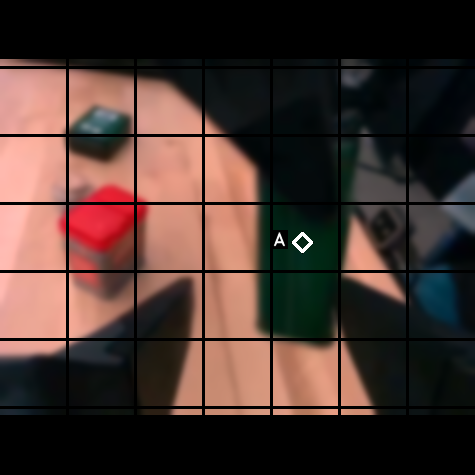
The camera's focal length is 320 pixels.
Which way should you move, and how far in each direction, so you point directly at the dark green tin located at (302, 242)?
13 millimetres right, 18 millimetres up
